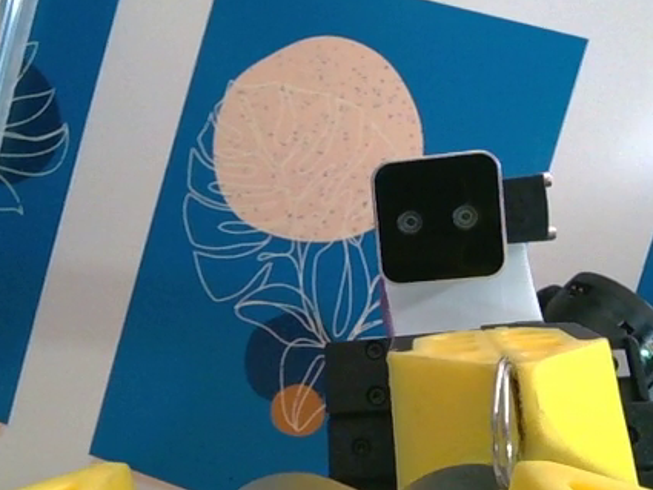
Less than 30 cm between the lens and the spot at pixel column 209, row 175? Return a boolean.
False
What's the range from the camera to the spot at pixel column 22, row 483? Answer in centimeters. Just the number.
72
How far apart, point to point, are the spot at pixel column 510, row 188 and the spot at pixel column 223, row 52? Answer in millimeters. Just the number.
568
